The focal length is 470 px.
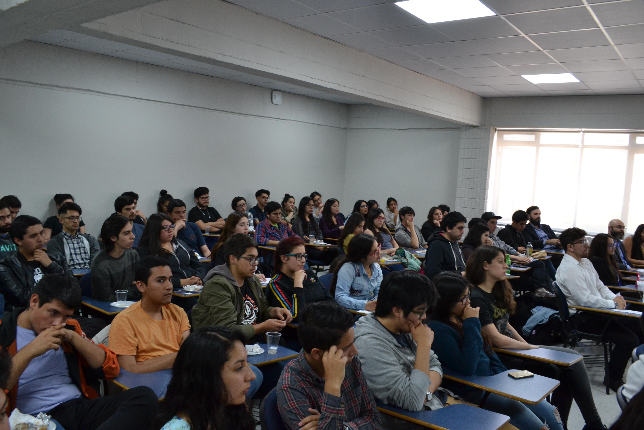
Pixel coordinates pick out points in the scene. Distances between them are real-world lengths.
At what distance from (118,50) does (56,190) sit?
6.68 ft

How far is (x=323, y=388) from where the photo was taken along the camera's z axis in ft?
5.74

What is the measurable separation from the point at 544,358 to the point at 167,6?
3771mm

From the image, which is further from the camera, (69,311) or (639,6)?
(639,6)

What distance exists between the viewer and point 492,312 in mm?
2900

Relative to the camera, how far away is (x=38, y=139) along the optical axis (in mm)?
6168

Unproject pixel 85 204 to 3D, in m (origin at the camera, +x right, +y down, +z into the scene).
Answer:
(-3.31, -0.15, 6.65)

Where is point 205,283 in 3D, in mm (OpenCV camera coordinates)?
(-673, 396, 2746)

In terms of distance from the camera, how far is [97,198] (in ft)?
22.2

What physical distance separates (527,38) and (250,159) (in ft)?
17.6

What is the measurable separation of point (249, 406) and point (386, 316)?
748 millimetres

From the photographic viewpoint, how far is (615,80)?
6.78 meters

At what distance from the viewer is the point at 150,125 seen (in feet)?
24.1

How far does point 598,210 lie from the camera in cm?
856

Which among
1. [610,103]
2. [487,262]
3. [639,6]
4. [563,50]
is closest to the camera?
[487,262]

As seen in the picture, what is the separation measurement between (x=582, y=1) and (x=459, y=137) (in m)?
5.68

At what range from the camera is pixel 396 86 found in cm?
674

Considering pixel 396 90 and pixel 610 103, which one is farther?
pixel 610 103

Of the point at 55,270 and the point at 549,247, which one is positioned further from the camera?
the point at 549,247

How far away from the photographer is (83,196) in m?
6.62

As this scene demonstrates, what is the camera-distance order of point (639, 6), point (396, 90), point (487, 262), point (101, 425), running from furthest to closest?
point (396, 90) → point (639, 6) → point (487, 262) → point (101, 425)

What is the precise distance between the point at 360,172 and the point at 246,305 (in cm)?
842

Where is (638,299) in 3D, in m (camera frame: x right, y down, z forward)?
(3.10, 0.83, 4.65)
